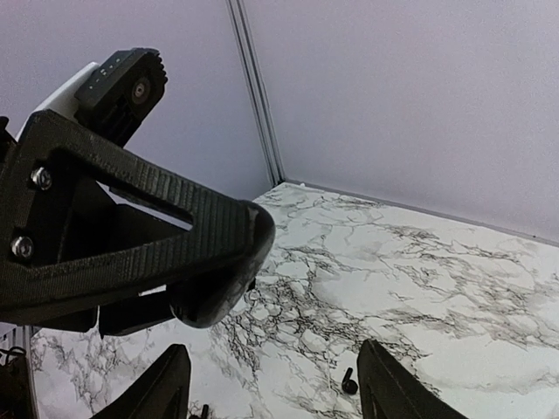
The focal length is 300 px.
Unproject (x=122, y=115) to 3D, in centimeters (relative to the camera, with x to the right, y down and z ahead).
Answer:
(-7.6, -4.7, 13.6)

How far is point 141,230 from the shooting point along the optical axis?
5.05 inches

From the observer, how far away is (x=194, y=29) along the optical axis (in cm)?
60.7

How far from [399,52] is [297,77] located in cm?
25.9

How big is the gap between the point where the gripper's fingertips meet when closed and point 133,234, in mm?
84

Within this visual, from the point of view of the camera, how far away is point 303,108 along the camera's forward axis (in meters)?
0.675

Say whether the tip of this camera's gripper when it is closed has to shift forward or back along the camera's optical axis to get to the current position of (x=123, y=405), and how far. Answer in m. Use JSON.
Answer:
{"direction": "back", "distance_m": 0.037}

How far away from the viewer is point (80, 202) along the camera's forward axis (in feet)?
0.359

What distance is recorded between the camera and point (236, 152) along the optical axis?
76.2cm

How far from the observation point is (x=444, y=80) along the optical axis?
1.347 ft

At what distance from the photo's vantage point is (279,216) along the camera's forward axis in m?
0.628

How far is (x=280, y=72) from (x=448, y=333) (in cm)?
63.4

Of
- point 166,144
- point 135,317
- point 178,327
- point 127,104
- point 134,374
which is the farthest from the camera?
point 166,144

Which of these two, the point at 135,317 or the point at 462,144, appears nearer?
the point at 135,317

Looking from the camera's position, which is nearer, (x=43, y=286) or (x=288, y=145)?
(x=43, y=286)

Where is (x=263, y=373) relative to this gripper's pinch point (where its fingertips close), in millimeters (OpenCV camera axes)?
(-11, 138, 217)

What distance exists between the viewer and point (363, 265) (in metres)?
0.436

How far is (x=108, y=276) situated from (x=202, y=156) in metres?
0.657

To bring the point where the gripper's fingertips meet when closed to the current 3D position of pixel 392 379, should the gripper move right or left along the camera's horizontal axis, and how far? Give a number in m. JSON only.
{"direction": "right", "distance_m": 0.032}

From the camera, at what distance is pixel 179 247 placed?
0.075 metres

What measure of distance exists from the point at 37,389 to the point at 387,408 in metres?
0.509

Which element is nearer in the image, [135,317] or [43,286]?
[43,286]

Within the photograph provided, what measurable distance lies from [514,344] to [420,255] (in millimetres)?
205

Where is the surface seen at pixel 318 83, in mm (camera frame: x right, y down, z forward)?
(100, -269, 610)

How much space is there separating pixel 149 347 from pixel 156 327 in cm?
3.9

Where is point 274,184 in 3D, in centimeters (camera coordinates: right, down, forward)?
(0.8, -6.5, 85.8)

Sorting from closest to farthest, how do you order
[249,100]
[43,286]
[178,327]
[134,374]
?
[43,286]
[134,374]
[178,327]
[249,100]
